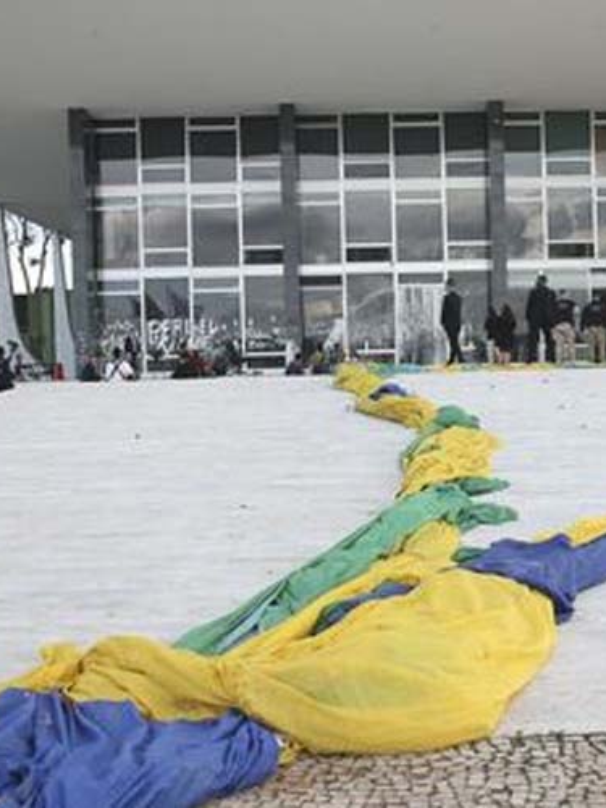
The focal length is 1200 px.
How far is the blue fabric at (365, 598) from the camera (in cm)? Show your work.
Opposite edges: (310, 631), (415, 585)
Physical size ≈ 43.6 cm
Size in pixels = √((415 − 310)² + (631 − 585)²) = 115 px
Depth = focal length × physical size ÷ size in pixels = 1200 × 43.6 ÷ 115 = 455.0 cm
